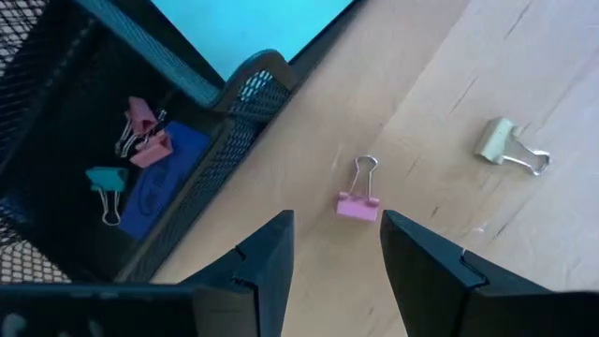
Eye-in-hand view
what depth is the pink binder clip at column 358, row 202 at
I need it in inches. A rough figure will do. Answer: 5 in
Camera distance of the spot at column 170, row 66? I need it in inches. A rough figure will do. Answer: 3 in
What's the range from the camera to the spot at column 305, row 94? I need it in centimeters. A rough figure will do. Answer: 12 cm
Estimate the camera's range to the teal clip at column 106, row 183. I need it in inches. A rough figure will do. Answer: 5 in
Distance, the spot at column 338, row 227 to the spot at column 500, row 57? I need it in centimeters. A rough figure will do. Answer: 9 cm
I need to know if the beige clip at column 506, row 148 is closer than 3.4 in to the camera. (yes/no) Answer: no
